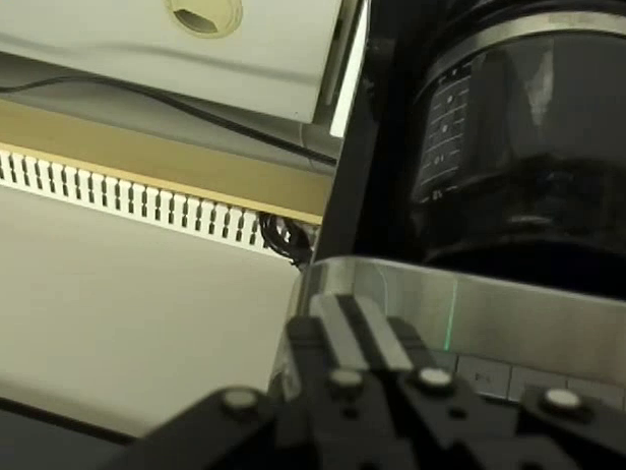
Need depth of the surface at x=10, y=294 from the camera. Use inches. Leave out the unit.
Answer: 24.1
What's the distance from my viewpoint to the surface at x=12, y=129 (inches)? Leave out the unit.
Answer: 25.3
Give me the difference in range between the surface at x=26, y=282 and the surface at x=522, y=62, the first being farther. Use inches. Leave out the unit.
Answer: 10.4
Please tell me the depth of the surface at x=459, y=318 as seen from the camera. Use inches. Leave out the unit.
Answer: 9.8
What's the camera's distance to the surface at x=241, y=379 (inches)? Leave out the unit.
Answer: 23.5
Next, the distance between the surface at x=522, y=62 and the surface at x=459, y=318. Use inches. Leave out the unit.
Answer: 6.2
